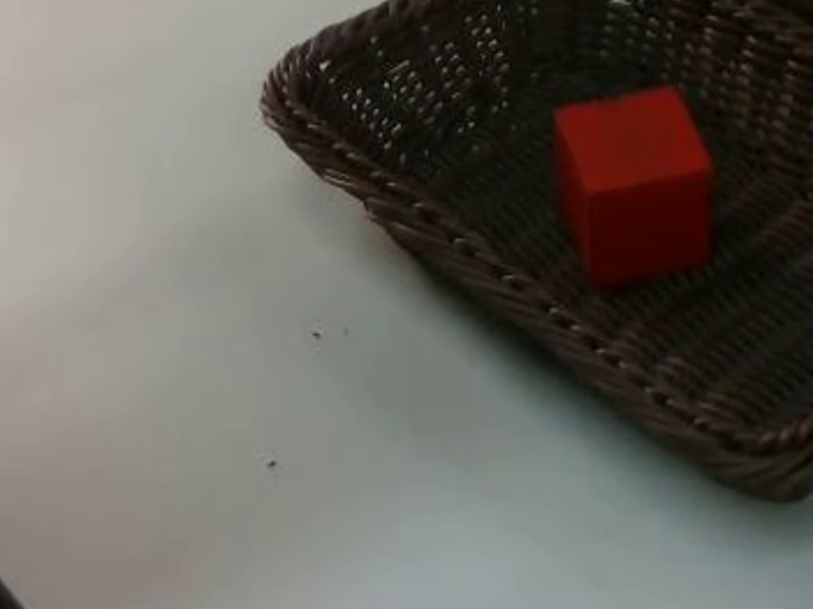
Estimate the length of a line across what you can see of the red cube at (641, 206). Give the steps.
True span ≈ 7.0 cm
Endpoints: (619, 94), (656, 276)
Span in the image = sqrt((656 - 619)^2 + (276 - 94)^2) = 186 px
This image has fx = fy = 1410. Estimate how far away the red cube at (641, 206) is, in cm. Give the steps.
Distance = focal length * true span / span in the image = 1410 * 7.0 / 186 = 53.1 cm
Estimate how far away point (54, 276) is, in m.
0.576
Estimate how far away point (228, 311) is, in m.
0.560
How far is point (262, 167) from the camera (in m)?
0.620
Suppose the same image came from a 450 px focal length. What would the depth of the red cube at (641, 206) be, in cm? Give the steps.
Distance = focal length * true span / span in the image = 450 * 7.0 / 186 = 16.9 cm
